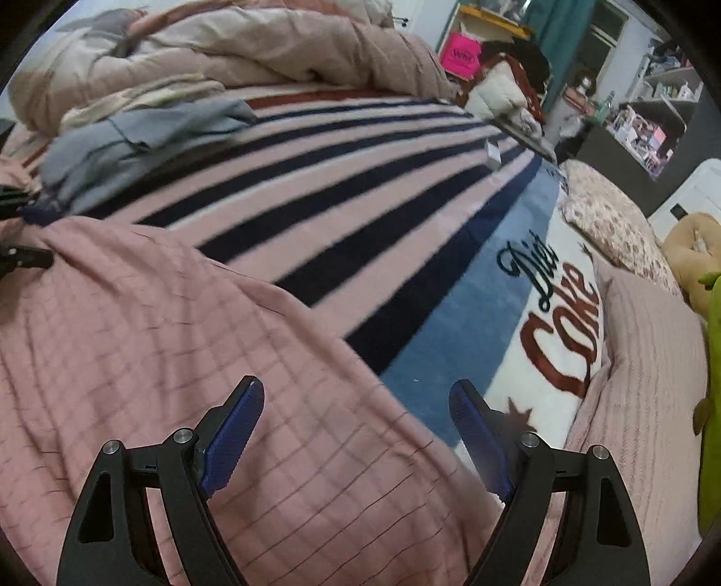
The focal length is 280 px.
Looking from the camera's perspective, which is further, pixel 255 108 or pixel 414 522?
pixel 255 108

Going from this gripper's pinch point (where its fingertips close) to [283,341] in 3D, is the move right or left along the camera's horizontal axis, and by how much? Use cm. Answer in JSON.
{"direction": "left", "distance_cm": 4.3}

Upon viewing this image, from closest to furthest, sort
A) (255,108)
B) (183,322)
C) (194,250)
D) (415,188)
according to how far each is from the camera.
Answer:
(183,322), (194,250), (415,188), (255,108)

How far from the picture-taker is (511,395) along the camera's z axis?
0.174 m

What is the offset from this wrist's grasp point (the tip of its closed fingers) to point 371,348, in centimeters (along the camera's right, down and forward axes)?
(1.0, -1.0, 4.6)

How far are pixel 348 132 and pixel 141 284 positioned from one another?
358 mm

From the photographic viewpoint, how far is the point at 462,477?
12.9cm

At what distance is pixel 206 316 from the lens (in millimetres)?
158

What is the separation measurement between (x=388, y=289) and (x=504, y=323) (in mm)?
107

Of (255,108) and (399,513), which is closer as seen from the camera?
(399,513)

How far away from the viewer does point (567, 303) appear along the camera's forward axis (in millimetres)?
250

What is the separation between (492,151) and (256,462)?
0.630 meters

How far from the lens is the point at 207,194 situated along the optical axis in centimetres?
22.2

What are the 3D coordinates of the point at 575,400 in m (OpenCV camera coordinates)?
(0.195, 0.082, 0.176)

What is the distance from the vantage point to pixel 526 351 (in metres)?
0.200

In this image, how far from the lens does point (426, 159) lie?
0.367m

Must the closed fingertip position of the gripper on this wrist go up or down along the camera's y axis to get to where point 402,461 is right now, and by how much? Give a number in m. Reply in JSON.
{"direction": "down", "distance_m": 0.049}

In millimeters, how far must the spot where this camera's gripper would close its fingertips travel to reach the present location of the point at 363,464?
48

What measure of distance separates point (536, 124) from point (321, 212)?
1619 mm

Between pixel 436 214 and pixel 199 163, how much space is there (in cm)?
27.3

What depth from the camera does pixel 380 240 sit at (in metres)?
0.234

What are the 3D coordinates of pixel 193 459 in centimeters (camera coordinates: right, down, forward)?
(-4.7, 4.4, 6.2)

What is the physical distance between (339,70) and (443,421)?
2.318ft

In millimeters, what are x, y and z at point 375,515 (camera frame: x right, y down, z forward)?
(11, 109, 116)

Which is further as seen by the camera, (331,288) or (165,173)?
(165,173)

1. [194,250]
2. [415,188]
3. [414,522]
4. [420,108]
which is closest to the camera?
[414,522]

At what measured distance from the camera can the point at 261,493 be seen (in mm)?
111
